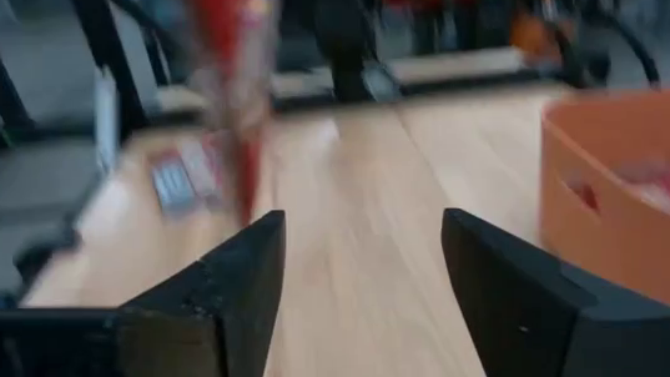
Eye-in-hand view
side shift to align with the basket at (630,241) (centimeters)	17.8 right
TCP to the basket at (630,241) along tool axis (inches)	4.6
